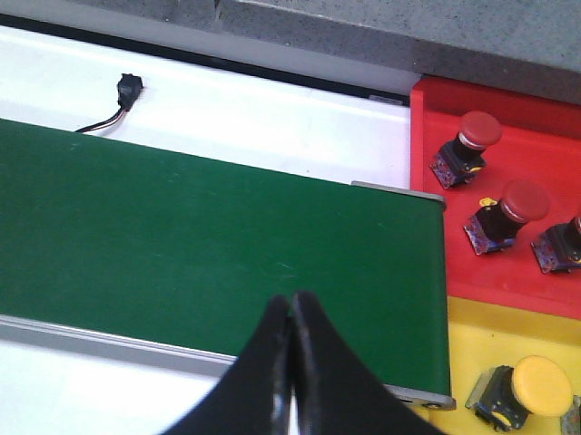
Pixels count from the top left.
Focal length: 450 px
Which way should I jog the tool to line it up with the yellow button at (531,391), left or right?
Confirmed: right.

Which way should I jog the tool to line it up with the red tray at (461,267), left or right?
Confirmed: right.

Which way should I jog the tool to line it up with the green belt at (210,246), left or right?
Confirmed: left.

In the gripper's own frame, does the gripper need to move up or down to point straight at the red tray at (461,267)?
In the tool frame, pointing straight at the red tray at (461,267) requires the gripper to move down.

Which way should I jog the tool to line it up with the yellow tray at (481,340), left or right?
Confirmed: right.

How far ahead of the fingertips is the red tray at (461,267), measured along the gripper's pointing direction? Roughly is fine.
Estimated 263 millimeters.

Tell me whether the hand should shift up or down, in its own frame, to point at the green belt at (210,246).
To aim directly at the green belt at (210,246), the end effector must shift, in its own frame, down.

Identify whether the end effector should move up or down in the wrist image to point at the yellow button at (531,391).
The gripper should go down.

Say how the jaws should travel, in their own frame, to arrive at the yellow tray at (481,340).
Go 156 millimeters right, 163 millimeters down and 214 millimeters forward.

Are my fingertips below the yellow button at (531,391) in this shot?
No.

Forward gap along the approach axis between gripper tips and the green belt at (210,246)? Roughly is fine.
189 millimeters in the pointing direction.

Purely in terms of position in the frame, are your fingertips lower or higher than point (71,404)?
In the frame, the fingertips appear higher than point (71,404).

